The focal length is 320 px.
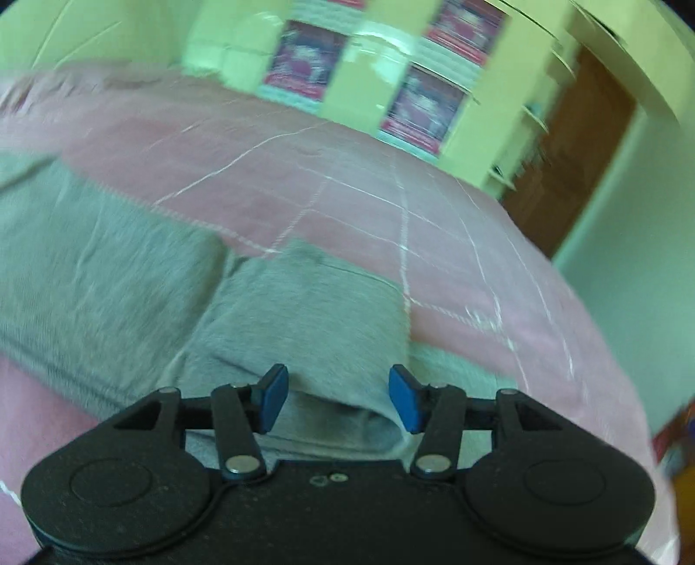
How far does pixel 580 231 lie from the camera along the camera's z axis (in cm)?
231.0

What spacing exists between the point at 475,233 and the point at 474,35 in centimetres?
158.4

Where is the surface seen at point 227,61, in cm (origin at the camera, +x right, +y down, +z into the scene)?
(-68.6, -141.5, 149.6)

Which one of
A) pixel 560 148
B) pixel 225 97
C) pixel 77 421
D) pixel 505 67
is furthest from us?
pixel 560 148

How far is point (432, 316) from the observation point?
31.3 cm

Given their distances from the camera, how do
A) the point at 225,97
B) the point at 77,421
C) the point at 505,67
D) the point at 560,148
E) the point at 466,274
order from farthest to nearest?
1. the point at 560,148
2. the point at 505,67
3. the point at 225,97
4. the point at 466,274
5. the point at 77,421

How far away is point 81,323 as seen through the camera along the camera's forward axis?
14.7 cm

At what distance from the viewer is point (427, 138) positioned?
5.625 feet

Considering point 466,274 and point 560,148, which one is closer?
point 466,274

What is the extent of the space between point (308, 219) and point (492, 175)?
1.883 m

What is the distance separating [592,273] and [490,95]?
65.44 inches

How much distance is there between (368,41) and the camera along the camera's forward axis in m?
1.403

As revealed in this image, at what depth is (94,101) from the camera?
0.500 metres

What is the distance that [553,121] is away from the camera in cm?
181.2

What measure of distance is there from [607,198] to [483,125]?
1549mm

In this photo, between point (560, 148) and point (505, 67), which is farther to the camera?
point (560, 148)

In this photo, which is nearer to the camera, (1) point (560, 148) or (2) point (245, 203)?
(2) point (245, 203)

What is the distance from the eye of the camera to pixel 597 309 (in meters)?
1.953

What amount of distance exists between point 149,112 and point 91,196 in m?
0.448

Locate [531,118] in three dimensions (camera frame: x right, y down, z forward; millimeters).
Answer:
(1227, -1151, 1608)

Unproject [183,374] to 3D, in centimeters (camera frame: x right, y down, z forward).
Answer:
(-8.3, 4.1, 15.5)

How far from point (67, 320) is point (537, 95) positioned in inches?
106.01

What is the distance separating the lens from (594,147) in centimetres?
186.0
